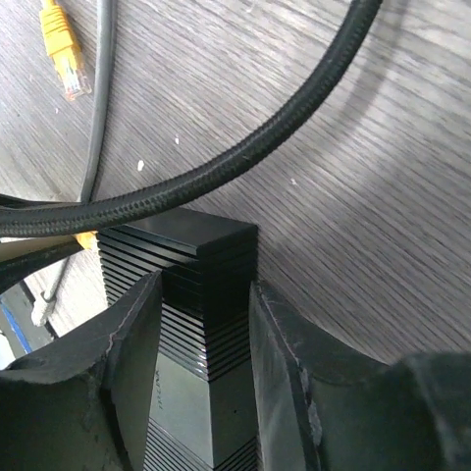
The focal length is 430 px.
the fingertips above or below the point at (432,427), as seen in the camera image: above
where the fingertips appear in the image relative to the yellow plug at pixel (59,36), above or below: below
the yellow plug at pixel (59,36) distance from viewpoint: 20 cm
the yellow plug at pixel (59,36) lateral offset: 7 cm left
